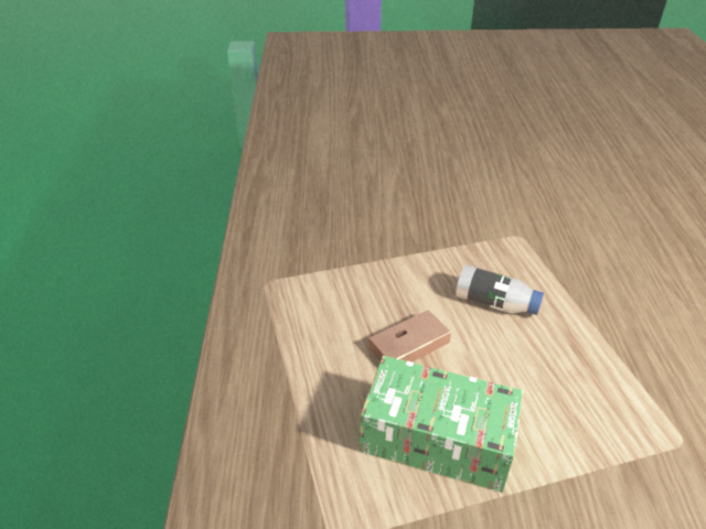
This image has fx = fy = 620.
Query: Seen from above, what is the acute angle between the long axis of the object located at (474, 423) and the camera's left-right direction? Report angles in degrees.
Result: 18
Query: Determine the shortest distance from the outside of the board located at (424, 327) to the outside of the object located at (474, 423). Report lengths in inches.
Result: 1.2
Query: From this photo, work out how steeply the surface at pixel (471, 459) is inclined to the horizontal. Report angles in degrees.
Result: 90
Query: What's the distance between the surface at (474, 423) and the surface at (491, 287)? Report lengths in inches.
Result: 8.9
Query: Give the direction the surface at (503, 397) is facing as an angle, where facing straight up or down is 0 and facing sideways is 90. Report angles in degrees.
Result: 0
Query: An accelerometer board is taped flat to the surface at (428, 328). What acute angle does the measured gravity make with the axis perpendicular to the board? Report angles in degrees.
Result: 0
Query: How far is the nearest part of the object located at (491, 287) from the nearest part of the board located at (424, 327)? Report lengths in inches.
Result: 1.9
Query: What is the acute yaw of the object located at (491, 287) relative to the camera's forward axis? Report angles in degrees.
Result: 65
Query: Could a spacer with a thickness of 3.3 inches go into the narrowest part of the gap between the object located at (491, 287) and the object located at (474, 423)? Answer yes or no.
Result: Yes.
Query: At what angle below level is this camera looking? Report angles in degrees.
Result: 40
